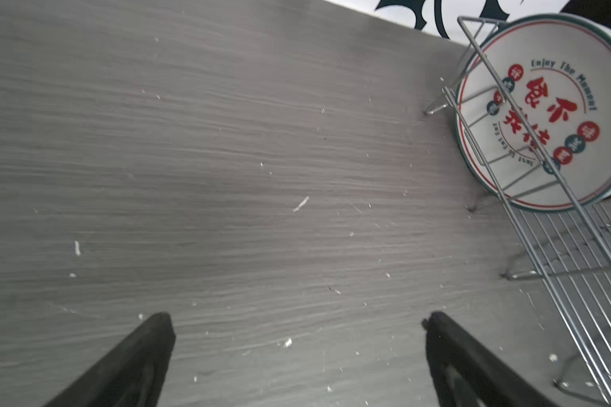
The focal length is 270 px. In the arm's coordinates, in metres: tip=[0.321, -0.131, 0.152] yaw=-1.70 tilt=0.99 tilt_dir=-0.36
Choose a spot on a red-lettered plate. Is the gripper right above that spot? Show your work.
Red-lettered plate: pixel (547, 115)
Where the gripper would land: (234, 331)
Error right in the image: about 0.295 m
Error up in the image: about 0.188 m
Image right, in the arm's axes = (cos(yaw), sin(yaw)) = (cos(-1.70), sin(-1.70)) = (-0.129, -0.992)
Image up, in the arm's axes = (-sin(yaw), cos(yaw)) = (0.992, -0.129)
Move = error right * image right + error up * image up = 0.295 * (-0.129, -0.992) + 0.188 * (0.992, -0.129) = (0.148, -0.317) m
Goal = tip + move = (0.321, -0.131) + (0.148, -0.317) = (0.469, -0.448) m
Distance to move = sqrt(0.148^2 + (-0.317)^2) = 0.350 m
Lined up (within 0.02 m)? 0.350 >= 0.02, so no
